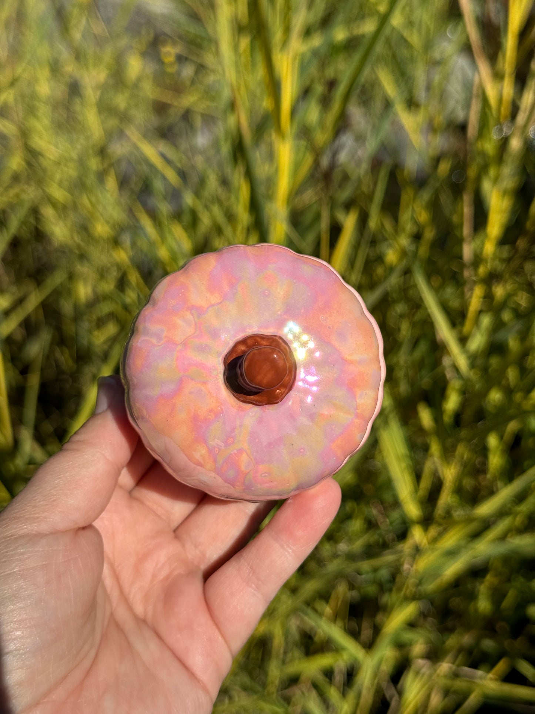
Query: Please tell me the depth of the ceramic pumpkin jar as seen from the camera.
Result: 23.5cm
Query: Not the pixel distance, the real one: how far is the brown ceramic stem at (260, 369) from the ceramic pumpkin jar at (254, 372)?
Result: 0.2cm
Query: What's the distance to the brown ceramic stem from the camera position?
Result: 23.5cm
Query: Say how far the spot at (190, 365) is from the spot at (237, 574).
Result: 10.0cm
Query: Is the spot at (348, 371) more remote from the camera than the spot at (237, 574)? Return a boolean.
Result: false
Query: From where this photo was taken, how far away is the spot at (272, 480)?
Result: 24.9cm
Query: What's the spatial distance between the spot at (272, 480) and the spot at (348, 371)?
Result: 4.1cm
